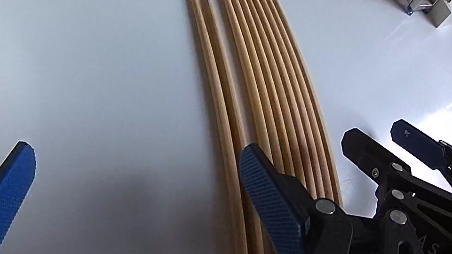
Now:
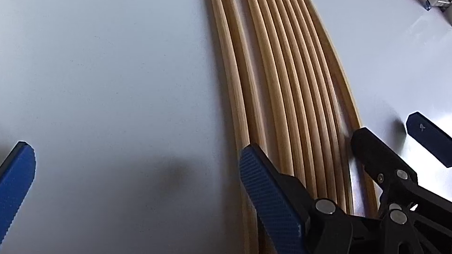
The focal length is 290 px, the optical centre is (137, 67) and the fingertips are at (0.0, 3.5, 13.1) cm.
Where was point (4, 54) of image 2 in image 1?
[19, 88]
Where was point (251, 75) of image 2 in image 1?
[234, 97]
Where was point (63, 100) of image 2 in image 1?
[74, 126]
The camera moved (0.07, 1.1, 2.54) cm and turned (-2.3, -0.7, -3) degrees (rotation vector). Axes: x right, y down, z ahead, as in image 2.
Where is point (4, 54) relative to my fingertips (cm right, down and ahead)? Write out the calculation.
Same point in image 1: (19, 88)
Lens distortion: too large to triangulate
Depth ~ 15.0 cm
Right of the camera ~ -7.4 cm
Down from the camera ~ -0.7 cm
Offset = (right, down, depth) - fingertips = (-7.4, -0.7, 15.0) - (0.0, 3.5, 13.1) = (-7.4, -4.2, 1.9) cm
Is that point where the fingertips would close? no
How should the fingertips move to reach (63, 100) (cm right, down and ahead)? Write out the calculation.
Same point in image 1: (74, 126)
Lens distortion: too large to triangulate
Depth ~ 14.0 cm
Right of the camera = (x - centre x) * depth / focal length = (63 - 137) * 14.0 / 290 = -3.6 cm
Down from the camera = (y - centre y) * depth / focal length = (100 - 67) * 14.0 / 290 = 1.6 cm
Offset = (right, down, depth) - fingertips = (-3.6, 1.6, 14.0) - (0.0, 3.5, 13.1) = (-3.6, -1.9, 0.9) cm
Is that point where the fingertips would close? maybe
